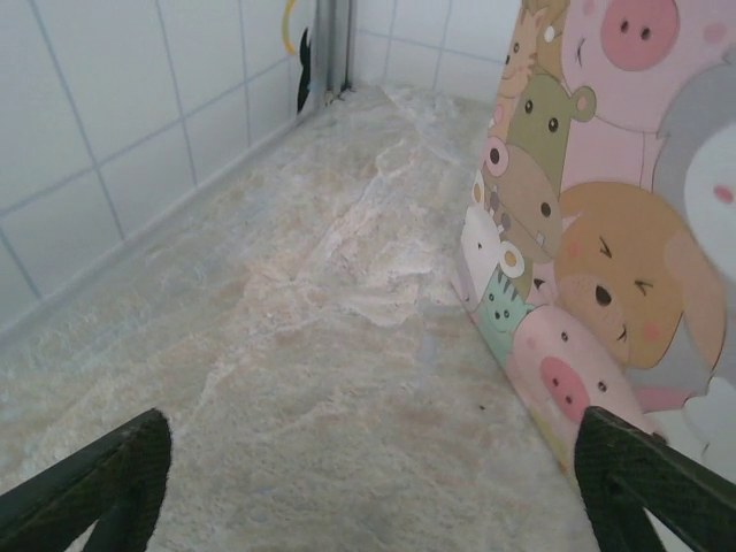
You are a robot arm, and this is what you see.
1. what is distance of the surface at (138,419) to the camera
Maybe 86 millimeters.
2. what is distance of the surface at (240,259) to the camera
Maybe 274 millimeters.
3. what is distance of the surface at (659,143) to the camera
Maybe 120 millimeters.
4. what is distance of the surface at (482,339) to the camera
Maybe 241 millimeters.
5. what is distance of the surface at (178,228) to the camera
Maybe 290 millimeters.
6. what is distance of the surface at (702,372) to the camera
Maybe 120 millimeters.
